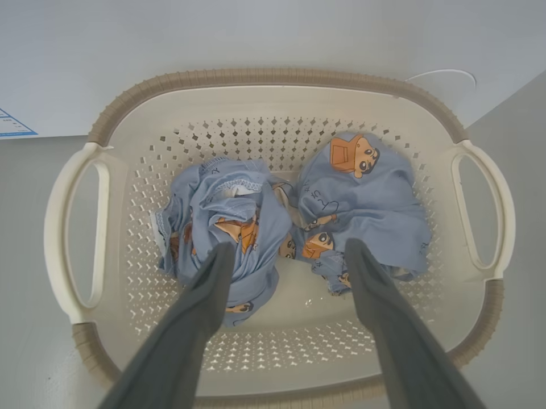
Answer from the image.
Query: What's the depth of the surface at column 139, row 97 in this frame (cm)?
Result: 20.2 centimetres.
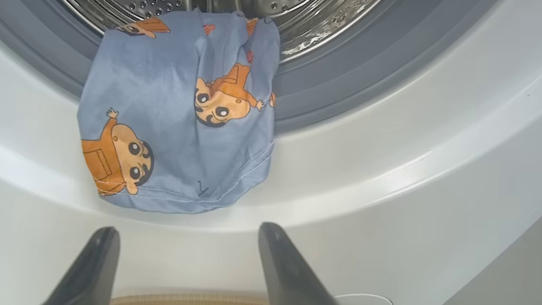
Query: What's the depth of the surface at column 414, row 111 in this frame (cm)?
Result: 24.4 centimetres.
